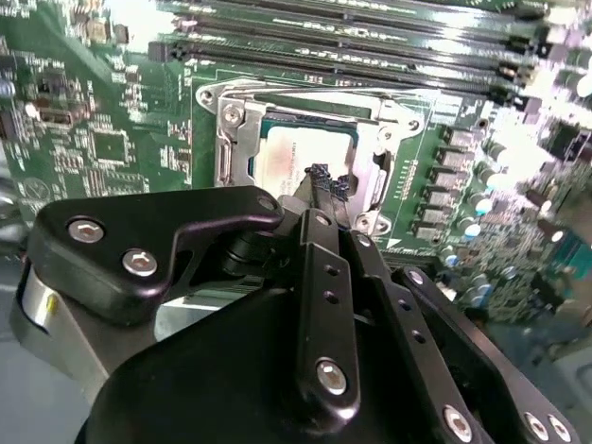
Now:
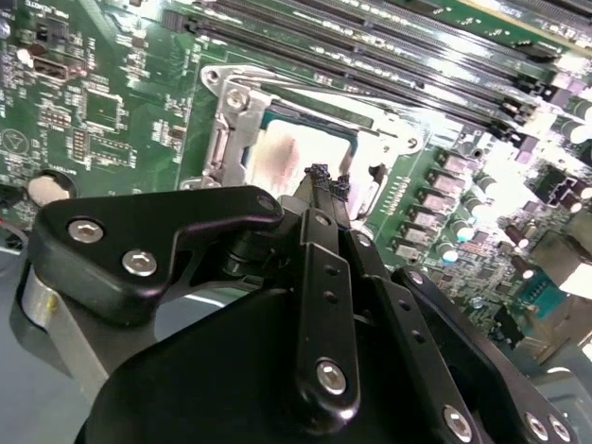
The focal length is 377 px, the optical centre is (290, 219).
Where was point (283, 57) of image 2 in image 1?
[270, 65]
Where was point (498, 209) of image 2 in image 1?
[514, 175]
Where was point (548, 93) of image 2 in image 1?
[543, 50]
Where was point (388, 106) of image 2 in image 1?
[382, 93]
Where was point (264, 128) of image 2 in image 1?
[264, 136]
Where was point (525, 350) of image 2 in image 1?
[566, 314]
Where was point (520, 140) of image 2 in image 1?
[523, 103]
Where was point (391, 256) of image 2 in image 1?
[412, 240]
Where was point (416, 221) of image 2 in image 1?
[431, 201]
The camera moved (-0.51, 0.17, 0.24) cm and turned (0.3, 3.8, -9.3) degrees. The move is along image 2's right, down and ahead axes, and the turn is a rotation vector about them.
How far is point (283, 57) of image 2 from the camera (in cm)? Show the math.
Match in image 1: (270, 65)
Lens distortion: small
Without the rotation = (270, 65) rotated by (-0.3, -3.8, 9.3) degrees = (270, 64)
Disparity in x = 270 − 283 = -13 px
Pixels from centre = 270 − 290 = -20 px
Depth = (focal length × move right − pixels from centre × move ahead) / disparity = (377 × (-0.51) − (-20) × 0.24) / (-13) = (-192.27 − (-4.8)) / (-13) = -187.47 / (-13) = 14.4 cm
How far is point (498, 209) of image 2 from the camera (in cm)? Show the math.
Match in image 1: (514, 175)
Lens distortion: small
Without the rotation = (514, 175) rotated by (-0.3, -3.8, 9.3) degrees = (485, 212)
Disparity in x = 485 − 498 = -13 px
Pixels from centre = 485 − 290 = 195 px
Depth = (focal length × move right − pixels from centre × move ahead) / disparity = (377 × (-0.51) − 195 × 0.24) / (-13) = (-192.27 − 46.8) / (-13) = -239.07 / (-13) = 18.4 cm
